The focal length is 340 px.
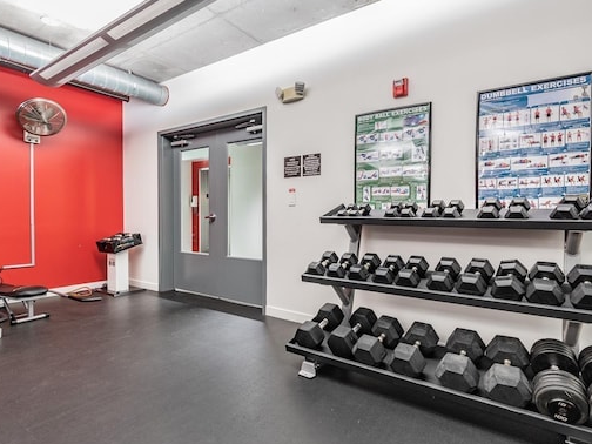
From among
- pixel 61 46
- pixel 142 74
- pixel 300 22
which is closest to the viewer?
pixel 300 22

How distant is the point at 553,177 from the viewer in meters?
2.19

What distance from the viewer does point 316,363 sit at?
245cm

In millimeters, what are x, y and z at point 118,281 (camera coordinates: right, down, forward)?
(-2507, 839, 4803)

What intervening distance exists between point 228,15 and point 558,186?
3073mm

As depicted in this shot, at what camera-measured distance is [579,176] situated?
6.92 ft

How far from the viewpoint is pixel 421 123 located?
2697 millimetres

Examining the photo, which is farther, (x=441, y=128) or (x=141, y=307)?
(x=141, y=307)

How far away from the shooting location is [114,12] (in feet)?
10.5

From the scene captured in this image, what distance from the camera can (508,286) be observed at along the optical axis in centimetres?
187

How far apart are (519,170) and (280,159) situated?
2.20 meters

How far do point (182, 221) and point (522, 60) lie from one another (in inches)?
173

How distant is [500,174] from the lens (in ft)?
7.75

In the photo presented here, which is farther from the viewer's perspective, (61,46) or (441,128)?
(61,46)

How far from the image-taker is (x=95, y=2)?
3055mm

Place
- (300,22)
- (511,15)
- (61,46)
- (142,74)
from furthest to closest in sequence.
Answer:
(142,74) > (61,46) > (300,22) > (511,15)

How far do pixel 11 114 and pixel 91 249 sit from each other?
1989 millimetres

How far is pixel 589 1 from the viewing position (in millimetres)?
2088

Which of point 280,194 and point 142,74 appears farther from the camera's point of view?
point 142,74

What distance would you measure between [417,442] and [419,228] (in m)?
1.54

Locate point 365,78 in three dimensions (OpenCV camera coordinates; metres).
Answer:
(0.63, -1.29, 2.99)

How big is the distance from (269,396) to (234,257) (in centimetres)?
238

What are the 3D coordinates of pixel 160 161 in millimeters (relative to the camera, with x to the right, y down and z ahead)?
(-1957, -875, 4908)
